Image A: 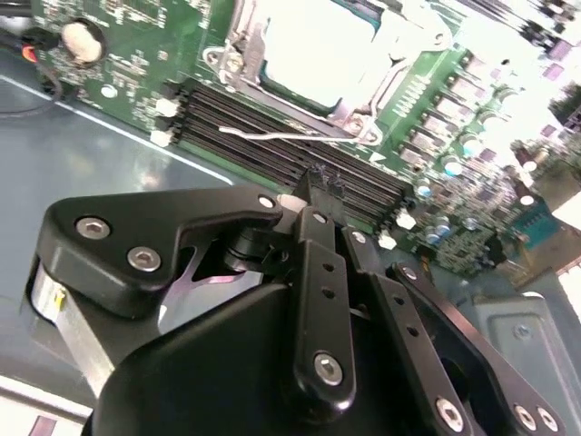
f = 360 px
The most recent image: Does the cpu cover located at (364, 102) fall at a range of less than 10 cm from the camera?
no

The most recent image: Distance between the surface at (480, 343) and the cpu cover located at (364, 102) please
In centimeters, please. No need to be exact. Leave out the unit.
12

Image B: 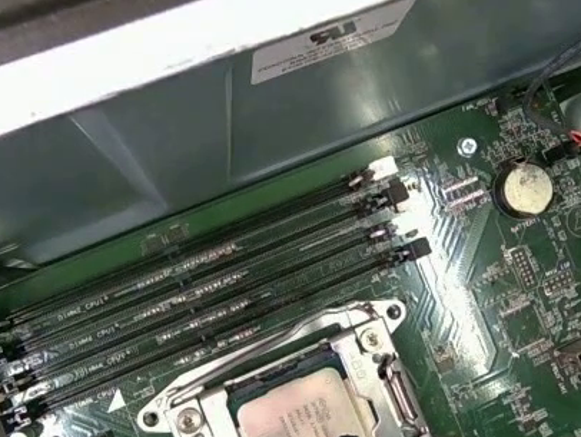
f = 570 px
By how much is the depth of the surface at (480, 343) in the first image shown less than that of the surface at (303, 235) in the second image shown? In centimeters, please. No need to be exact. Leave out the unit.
11

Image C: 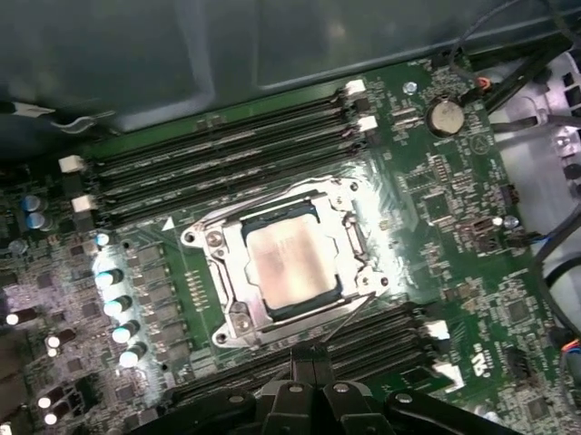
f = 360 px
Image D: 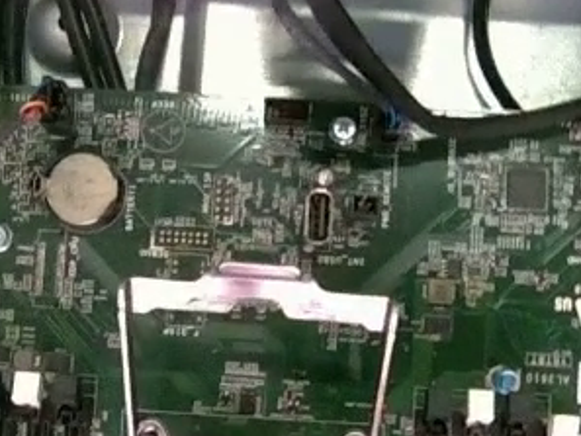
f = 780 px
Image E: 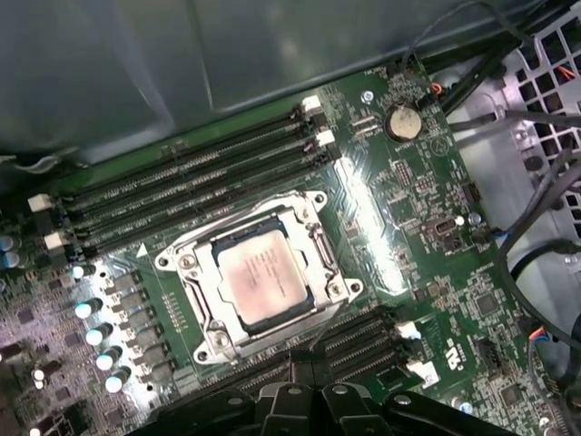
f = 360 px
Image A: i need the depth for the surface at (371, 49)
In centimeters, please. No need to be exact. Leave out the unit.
16

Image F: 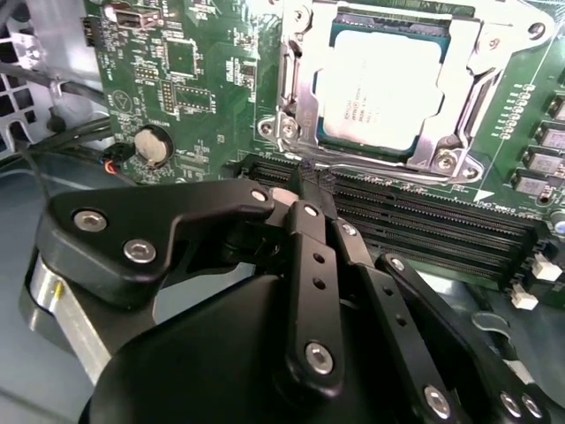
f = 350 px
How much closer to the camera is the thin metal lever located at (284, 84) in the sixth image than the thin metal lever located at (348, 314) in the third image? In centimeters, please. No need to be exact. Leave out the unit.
5

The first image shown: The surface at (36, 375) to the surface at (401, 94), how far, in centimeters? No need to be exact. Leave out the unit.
19

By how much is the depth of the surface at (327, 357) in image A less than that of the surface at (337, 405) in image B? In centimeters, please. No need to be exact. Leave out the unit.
13

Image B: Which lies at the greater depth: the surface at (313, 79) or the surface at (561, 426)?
surface at (561, 426)

